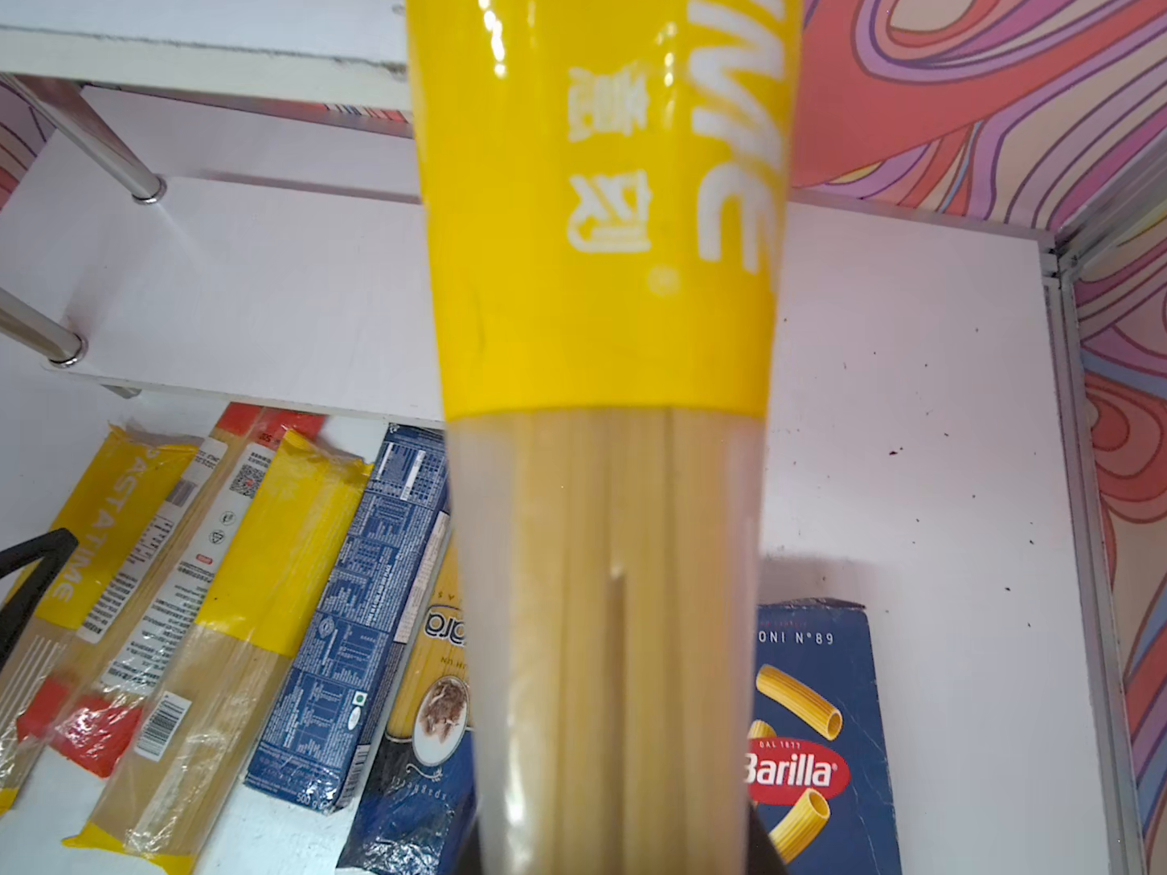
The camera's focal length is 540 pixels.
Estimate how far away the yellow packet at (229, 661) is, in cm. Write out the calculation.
Actual span ~ 7.8 cm
Opposite edges: (186, 638), (278, 688)
Span in pixels = sqrt((278 - 186)**2 + (688 - 638)**2) = 105 px
Depth = focal length * actual span / span in pixels = 540 * 7.8 / 105 = 40.1 cm
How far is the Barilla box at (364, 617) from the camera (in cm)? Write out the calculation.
Actual span ~ 7.1 cm
Opposite edges: (320, 600), (408, 635)
Span in pixels = sqrt((408 - 320)**2 + (635 - 600)**2) = 95 px
Depth = focal length * actual span / span in pixels = 540 * 7.1 / 95 = 40.4 cm
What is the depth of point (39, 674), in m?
0.404
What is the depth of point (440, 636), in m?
0.422
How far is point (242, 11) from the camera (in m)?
0.176
